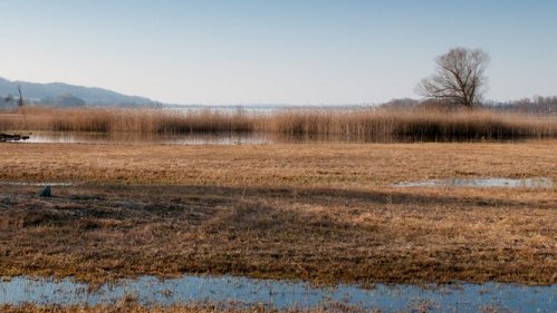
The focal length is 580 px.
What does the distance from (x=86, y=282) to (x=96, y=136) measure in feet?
101

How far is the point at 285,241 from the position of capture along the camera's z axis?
8846 mm

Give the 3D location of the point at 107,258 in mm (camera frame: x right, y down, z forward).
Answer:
(-2292, 1379, 7686)

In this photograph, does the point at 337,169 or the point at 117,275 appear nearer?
the point at 117,275

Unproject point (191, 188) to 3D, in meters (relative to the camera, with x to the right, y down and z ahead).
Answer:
(-2.06, 0.77, 13.65)

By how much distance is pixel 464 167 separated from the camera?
793 inches

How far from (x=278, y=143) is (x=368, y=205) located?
66.5 feet

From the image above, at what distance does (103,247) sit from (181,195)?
4092 mm

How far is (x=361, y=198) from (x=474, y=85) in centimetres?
5136

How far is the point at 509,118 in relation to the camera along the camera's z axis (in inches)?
1725

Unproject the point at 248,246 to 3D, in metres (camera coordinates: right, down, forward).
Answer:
(-0.44, 1.31, 8.44)

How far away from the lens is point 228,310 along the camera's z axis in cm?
592

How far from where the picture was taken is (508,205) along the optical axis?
40.6 feet

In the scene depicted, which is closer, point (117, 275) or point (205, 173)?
point (117, 275)

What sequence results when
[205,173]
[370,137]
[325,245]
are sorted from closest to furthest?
[325,245], [205,173], [370,137]

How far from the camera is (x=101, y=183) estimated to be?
588 inches

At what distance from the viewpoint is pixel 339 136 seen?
38325mm

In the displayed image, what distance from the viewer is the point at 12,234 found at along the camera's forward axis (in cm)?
870

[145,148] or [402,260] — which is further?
[145,148]

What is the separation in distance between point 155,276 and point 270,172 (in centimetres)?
1058

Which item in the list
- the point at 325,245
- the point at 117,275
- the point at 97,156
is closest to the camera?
the point at 117,275

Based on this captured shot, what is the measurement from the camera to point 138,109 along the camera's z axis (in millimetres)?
42411

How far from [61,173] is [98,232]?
806 centimetres
